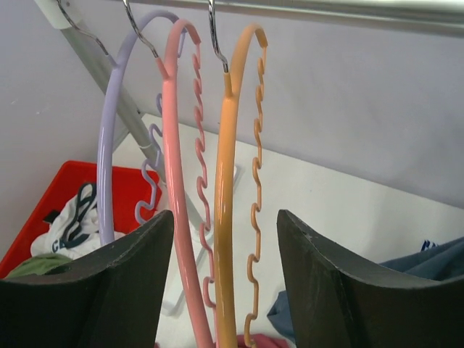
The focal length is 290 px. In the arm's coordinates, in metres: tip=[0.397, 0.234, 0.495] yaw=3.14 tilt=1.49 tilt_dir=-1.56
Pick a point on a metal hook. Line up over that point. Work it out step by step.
Metal hook: pixel (92, 36)
Going straight down, the gripper lands at: (231, 232)
Gap right in the image: about -0.114 m
Gap up in the image: about 0.171 m
Image right, in the arm's axes = (cos(yaw), sin(yaw)) = (cos(3.14), sin(3.14)) = (-1.000, 0.002)
Image up, in the arm's axes = (-sin(yaw), cos(yaw)) = (-0.002, -1.000)
Move = gap right * image right + gap up * image up = -0.114 * (-1.000, 0.002) + 0.171 * (-0.002, -1.000) = (0.114, -0.171) m
Goal = tip + move = (0.397, 0.234) + (0.114, -0.171) = (0.511, 0.063) m
Distance to move = sqrt(0.114^2 + (-0.171)^2) = 0.206 m
Lined up before moving (within 0.02 m)? 0.206 >= 0.02, so no
